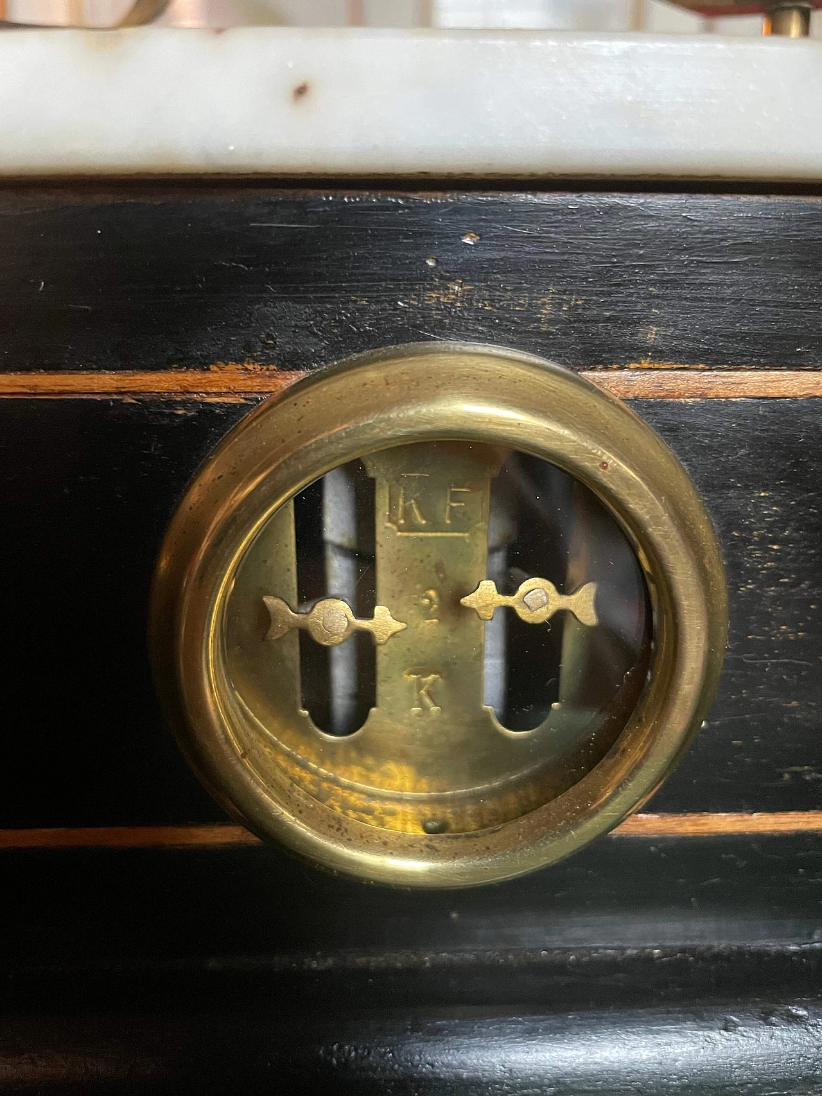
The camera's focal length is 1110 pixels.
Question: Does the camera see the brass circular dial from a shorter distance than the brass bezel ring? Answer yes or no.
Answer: No

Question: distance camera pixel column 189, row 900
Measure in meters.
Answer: 0.163 m

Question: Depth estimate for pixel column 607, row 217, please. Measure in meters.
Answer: 0.136 m

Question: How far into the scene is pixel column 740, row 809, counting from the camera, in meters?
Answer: 0.161 m

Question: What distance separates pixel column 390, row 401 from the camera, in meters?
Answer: 0.135 m

